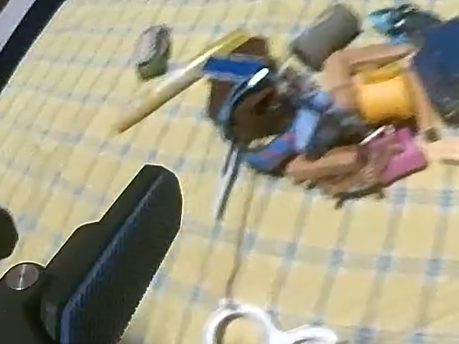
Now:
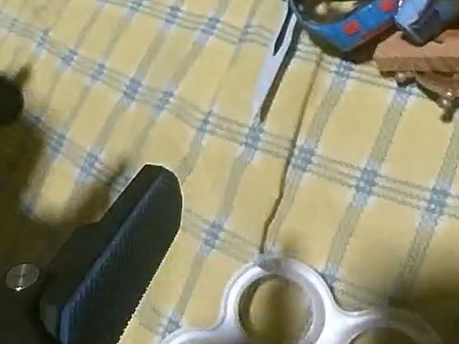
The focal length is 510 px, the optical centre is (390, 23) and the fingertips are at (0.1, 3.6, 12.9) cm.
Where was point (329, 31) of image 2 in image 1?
[257, 158]
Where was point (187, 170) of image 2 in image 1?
[173, 260]
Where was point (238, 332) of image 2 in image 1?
out of view
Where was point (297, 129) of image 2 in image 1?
[243, 224]
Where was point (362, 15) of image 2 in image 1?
[276, 145]
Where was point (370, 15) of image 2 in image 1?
[281, 144]
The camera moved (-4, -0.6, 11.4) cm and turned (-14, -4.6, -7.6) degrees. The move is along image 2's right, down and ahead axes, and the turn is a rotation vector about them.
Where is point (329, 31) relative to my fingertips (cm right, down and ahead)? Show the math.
Same point in image 1: (257, 158)
Lens distortion: too large to triangulate
Depth ≈ 21.4 cm
Right of the camera = (x - centre x) × depth / focal length = (329 - 390) × 21.4 / 510 = -2.6 cm
Down from the camera = (y - centre y) × depth / focal length = (31 - 23) × 21.4 / 510 = 0.3 cm
From the fingertips = (right, down, depth) - fingertips = (-2.6, 0.3, 21.4) - (0.1, 3.6, 12.9) = (-2.7, -3.3, 8.5) cm
If I closed now, would that point be between the fingertips? no
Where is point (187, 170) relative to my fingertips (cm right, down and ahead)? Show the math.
Same point in image 1: (173, 260)
Lens distortion: too large to triangulate
Depth ≈ 20.6 cm
Right of the camera ≈ -9.0 cm
Down from the camera ≈ 6.5 cm
From the fingertips = (right, down, depth) - fingertips = (-9.0, 6.5, 20.6) - (0.1, 3.6, 12.9) = (-9.1, 2.9, 7.7) cm
If I closed now, would that point be between the fingertips? no
